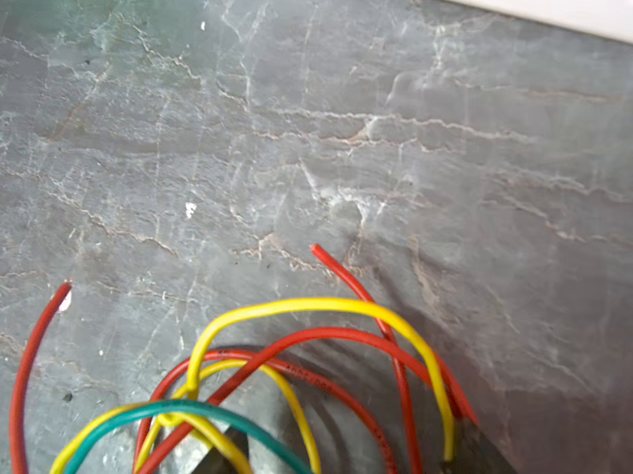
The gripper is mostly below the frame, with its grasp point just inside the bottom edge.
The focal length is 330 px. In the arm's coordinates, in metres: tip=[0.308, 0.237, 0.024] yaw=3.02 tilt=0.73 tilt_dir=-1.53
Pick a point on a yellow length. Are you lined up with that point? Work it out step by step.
Yellow length: pixel (222, 365)
Spot straight below the gripper: (354, 435)
Offset right in the image: about -0.044 m
Offset up in the image: about 0.020 m
Image right, in the arm's axes = (cos(yaw), sin(yaw)) = (cos(3.02), sin(3.02)) = (-0.993, 0.121)
Image up, in the arm's axes = (-sin(yaw), cos(yaw)) = (-0.121, -0.993)
Move = offset right * image right + offset up * image up = -0.044 * (-0.993, 0.121) + 0.020 * (-0.121, -0.993) = (0.041, -0.025) m
Goal = tip + move = (0.308, 0.237) + (0.041, -0.025) = (0.349, 0.212) m
Length of the move = sqrt(0.041^2 + (-0.025)^2) = 0.048 m
Lined up (within 0.02 m)? 0.048 >= 0.02, so no
